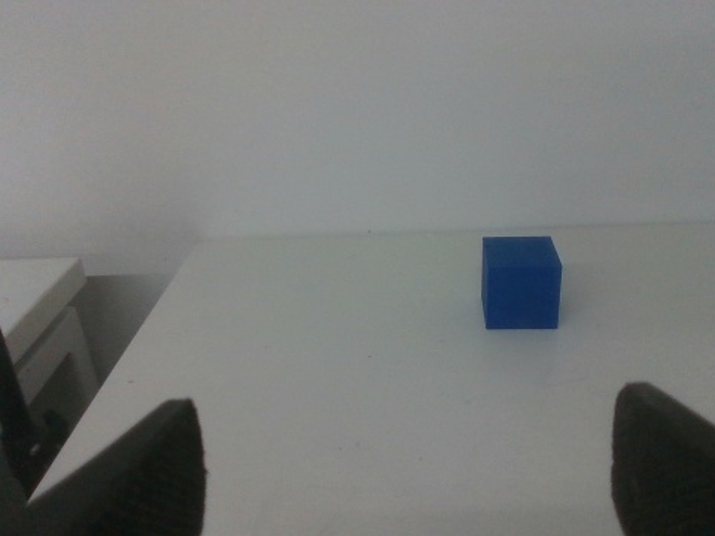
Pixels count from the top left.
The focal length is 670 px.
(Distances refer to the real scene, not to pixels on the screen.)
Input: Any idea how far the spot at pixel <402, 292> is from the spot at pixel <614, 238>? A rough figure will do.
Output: around 0.21 metres
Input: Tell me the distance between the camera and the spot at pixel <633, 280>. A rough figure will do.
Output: around 0.53 metres
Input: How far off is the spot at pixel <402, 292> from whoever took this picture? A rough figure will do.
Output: around 0.54 metres
